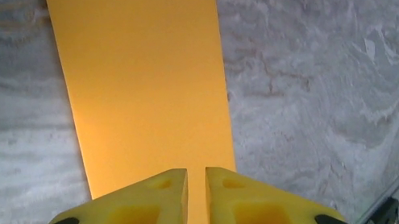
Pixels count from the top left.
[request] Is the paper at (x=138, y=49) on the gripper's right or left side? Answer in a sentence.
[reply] Compared with the jaws, the paper at (x=138, y=49) is off to the left.
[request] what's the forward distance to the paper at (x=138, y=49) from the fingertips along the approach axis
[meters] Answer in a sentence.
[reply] To be level with the paper at (x=138, y=49), the gripper must still advance 0.076 meters.
